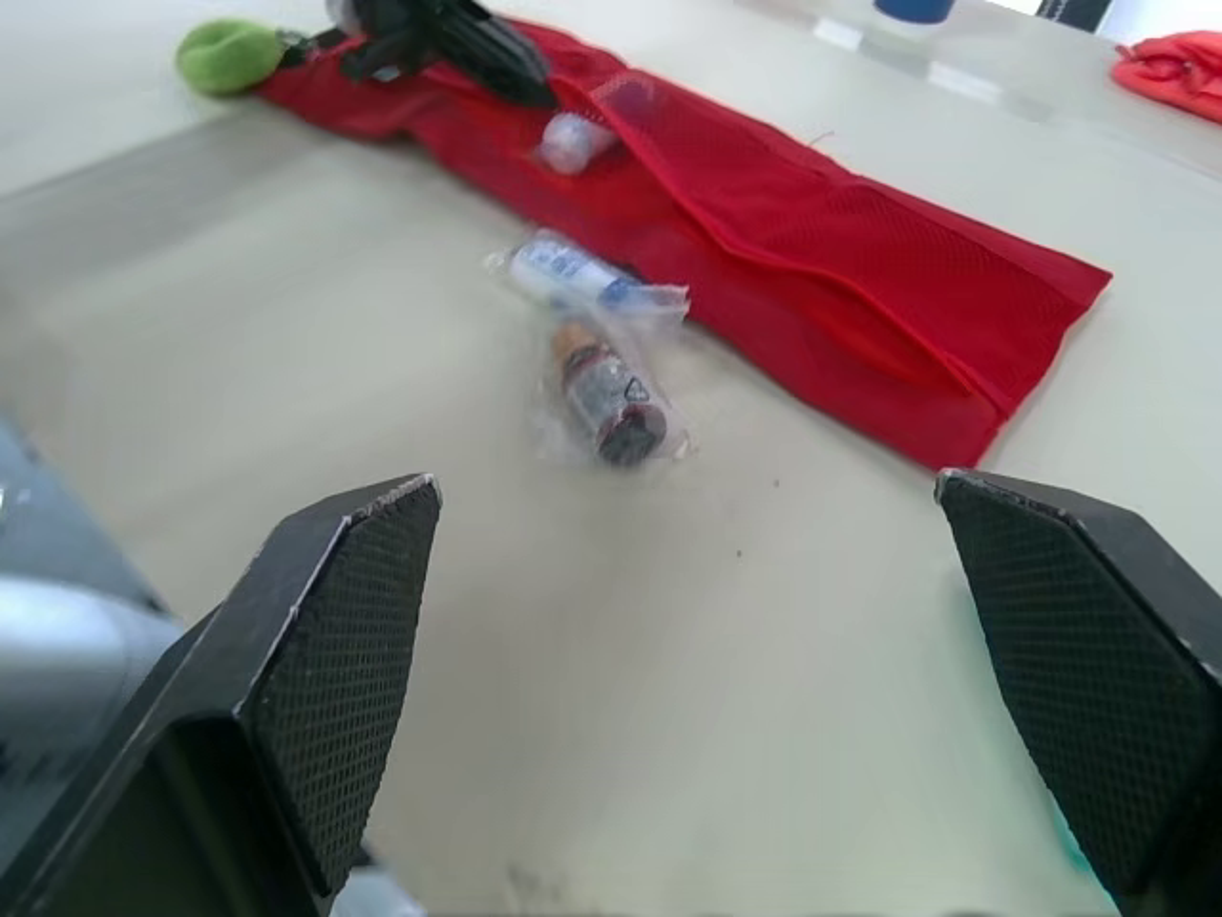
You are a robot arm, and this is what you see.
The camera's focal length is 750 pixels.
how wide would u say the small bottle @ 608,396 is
27mm wide.

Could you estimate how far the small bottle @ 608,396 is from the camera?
That's 274mm.

